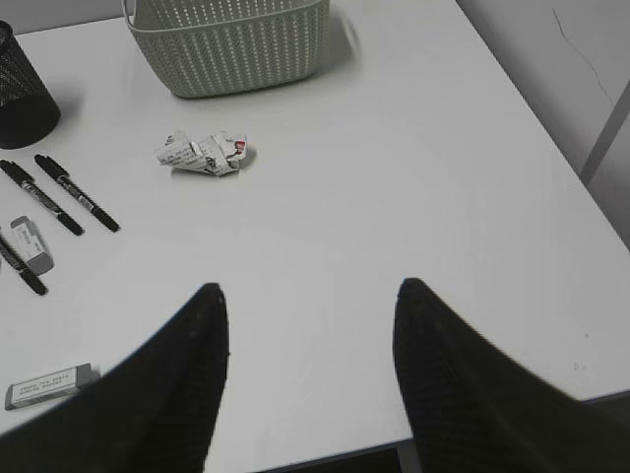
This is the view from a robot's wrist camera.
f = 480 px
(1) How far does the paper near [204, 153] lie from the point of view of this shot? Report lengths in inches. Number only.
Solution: 17.0
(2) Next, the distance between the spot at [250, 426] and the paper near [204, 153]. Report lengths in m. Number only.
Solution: 0.234
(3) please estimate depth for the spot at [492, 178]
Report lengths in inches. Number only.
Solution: 16.3
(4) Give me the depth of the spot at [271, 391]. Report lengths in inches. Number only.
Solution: 12.7
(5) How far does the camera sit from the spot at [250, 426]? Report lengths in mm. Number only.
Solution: 311
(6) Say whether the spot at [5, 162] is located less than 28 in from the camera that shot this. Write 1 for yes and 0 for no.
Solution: 1
